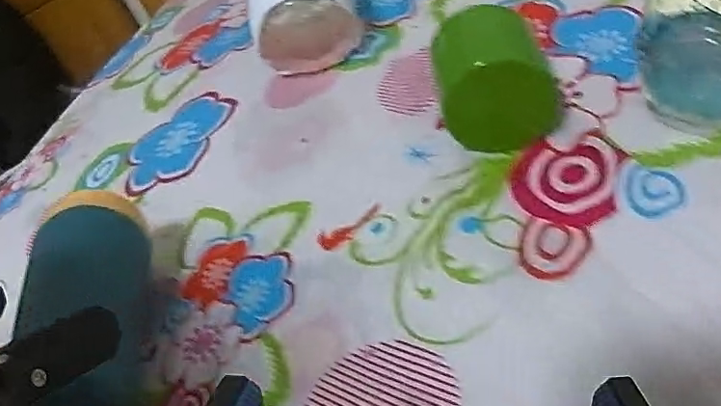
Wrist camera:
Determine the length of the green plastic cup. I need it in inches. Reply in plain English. It's 2.6 inches long.
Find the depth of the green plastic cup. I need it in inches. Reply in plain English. Looks like 9.0 inches.
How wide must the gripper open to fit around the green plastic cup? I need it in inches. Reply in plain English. Close to 1.8 inches.
